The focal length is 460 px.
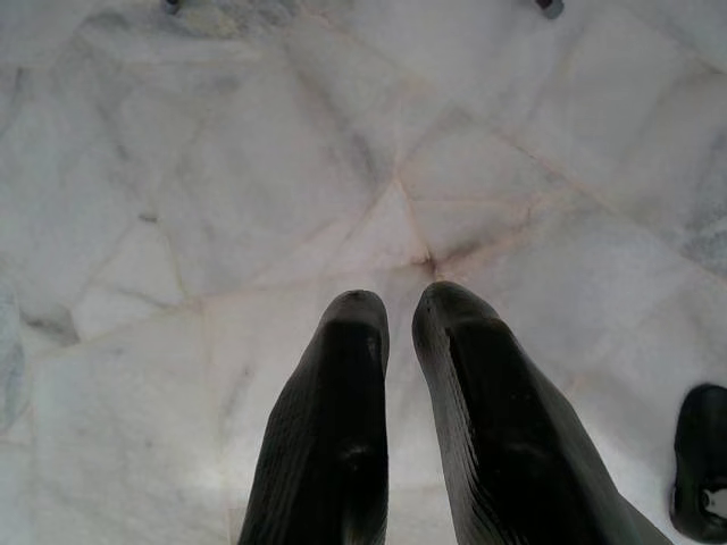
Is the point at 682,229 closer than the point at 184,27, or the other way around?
the point at 682,229

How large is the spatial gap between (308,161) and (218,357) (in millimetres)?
346

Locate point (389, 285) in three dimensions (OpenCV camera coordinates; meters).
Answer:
(0.031, 0.018, 0.702)

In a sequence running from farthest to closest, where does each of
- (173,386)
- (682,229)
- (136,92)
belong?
(136,92)
(173,386)
(682,229)

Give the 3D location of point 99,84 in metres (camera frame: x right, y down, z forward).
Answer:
(-0.505, -0.356, 0.860)

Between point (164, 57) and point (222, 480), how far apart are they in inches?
29.62

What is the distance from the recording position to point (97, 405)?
2.514ft

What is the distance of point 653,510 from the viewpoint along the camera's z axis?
61.9 centimetres

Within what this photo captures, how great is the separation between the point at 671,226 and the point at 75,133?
1.019 meters

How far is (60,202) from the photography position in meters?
0.847

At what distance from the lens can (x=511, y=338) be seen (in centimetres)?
7.6

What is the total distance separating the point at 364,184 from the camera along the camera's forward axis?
2.389 ft

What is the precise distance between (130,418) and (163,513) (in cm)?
15.9

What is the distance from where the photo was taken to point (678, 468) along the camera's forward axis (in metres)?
0.616

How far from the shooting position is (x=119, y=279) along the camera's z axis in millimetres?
795

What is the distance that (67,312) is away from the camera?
80.9 centimetres

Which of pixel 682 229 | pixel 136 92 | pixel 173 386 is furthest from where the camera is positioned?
pixel 136 92

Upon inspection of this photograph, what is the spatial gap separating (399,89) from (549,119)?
23.7 centimetres

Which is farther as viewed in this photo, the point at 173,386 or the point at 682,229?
the point at 173,386

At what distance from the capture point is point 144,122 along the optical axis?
2.758 feet

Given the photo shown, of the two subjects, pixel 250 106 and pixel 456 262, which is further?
pixel 250 106

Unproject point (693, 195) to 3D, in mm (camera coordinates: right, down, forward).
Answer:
(463, -111, 654)

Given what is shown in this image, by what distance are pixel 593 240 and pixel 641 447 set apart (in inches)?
11.51
